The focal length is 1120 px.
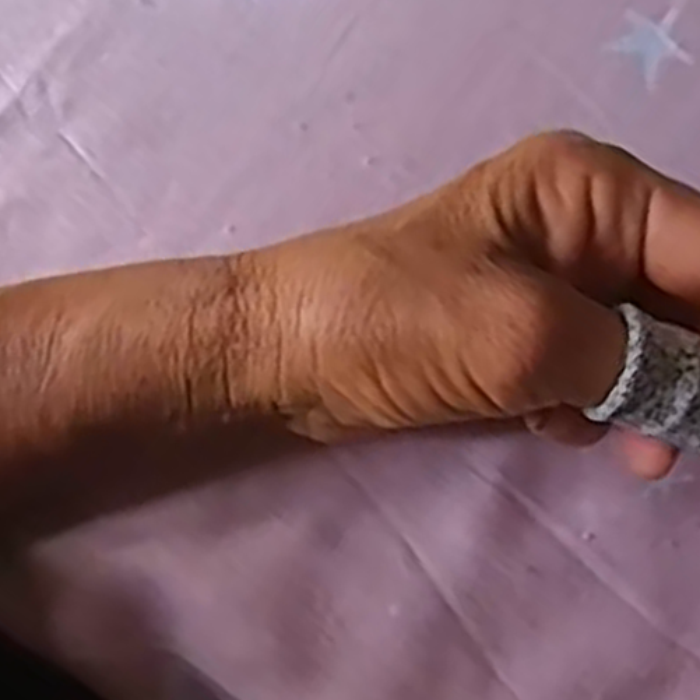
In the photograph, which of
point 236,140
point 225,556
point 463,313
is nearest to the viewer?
point 463,313

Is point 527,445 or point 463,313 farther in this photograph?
point 527,445

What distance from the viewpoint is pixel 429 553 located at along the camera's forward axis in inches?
11.47

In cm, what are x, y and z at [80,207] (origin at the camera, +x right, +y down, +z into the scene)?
(-7.5, -3.9, 31.3)

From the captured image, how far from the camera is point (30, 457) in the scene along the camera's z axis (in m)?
0.260

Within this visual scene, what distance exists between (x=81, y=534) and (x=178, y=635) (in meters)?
0.037

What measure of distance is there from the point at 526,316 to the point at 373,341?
32 mm

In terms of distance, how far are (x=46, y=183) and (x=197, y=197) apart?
4.2cm

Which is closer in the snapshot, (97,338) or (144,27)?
(97,338)

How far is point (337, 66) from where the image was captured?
328 mm

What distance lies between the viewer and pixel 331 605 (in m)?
0.286

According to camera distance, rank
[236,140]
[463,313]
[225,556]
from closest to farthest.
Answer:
[463,313]
[225,556]
[236,140]

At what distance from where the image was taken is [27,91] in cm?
32.0

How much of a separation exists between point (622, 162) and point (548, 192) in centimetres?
1.8

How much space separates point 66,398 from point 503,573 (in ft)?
0.397

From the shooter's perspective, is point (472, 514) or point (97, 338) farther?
point (472, 514)

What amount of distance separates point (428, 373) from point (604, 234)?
0.051 meters

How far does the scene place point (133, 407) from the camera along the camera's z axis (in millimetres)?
253

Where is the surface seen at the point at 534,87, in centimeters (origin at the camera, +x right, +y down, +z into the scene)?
(5.4, -7.6, 32.8)

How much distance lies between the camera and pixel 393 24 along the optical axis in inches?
13.03

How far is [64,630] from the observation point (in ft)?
0.983

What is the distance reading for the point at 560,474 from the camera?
30.0 cm

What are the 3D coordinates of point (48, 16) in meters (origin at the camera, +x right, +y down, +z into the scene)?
(-0.087, -0.096, 0.326)
